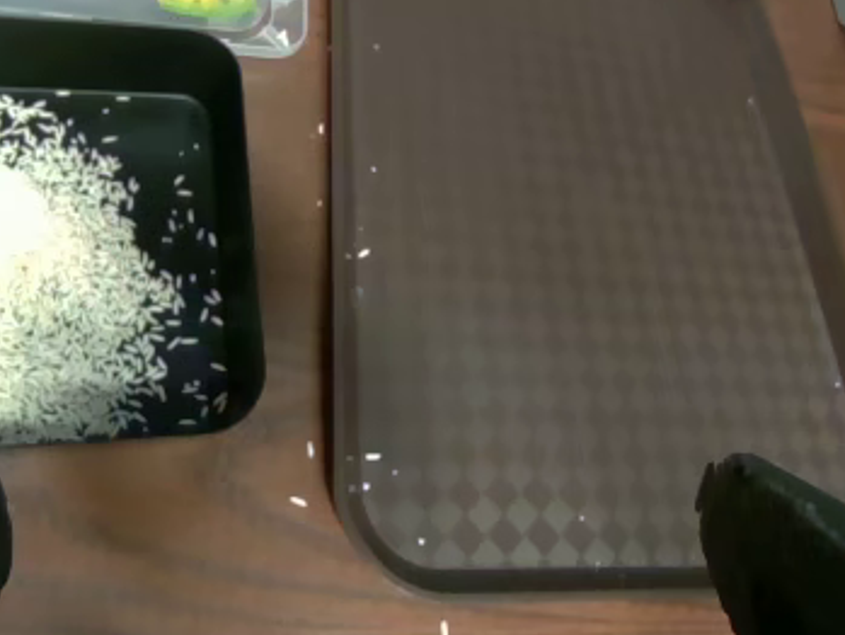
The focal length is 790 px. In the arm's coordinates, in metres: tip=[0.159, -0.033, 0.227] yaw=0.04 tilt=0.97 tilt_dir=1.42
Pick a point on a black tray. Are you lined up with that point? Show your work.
Black tray: at (146, 78)
Where the gripper would land if it went straight down: (175, 590)
Offset right in the picture ≈ -0.040 m
Offset up in the picture ≈ 0.224 m
Picture right, in the arm's axes = (cos(yaw), sin(yaw)) = (cos(0.04), sin(0.04)) = (0.999, 0.040)
Picture up, in the arm's axes = (-sin(yaw), cos(yaw)) = (-0.040, 0.999)
Move = offset right * picture right + offset up * picture up = -0.040 * (0.999, 0.040) + 0.224 * (-0.040, 0.999) = (-0.049, 0.222) m
New position = tip + move = (0.159, -0.033) + (-0.049, 0.222) = (0.110, 0.189) m
Length of the move = sqrt((-0.049)^2 + 0.222^2) = 0.227 m
Lined up (within 0.02 m)? 0.227 >= 0.02, so no
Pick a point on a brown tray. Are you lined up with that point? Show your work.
Brown tray: at (599, 333)
Where the gripper would land if it went straight down: (175, 590)
Offset right in the picture ≈ 0.195 m
Offset up in the picture ≈ 0.122 m
Picture right, in the arm's axes = (cos(yaw), sin(yaw)) = (cos(0.04), sin(0.04)) = (0.999, 0.040)
Picture up, in the arm's axes = (-sin(yaw), cos(yaw)) = (-0.040, 0.999)
Move = offset right * picture right + offset up * picture up = 0.195 * (0.999, 0.040) + 0.122 * (-0.040, 0.999) = (0.190, 0.130) m
New position = tip + move = (0.159, -0.033) + (0.190, 0.130) = (0.349, 0.097) m
Length of the move = sqrt(0.190^2 + 0.130^2) = 0.230 m
Lined up (within 0.02 m)? 0.230 >= 0.02, so no
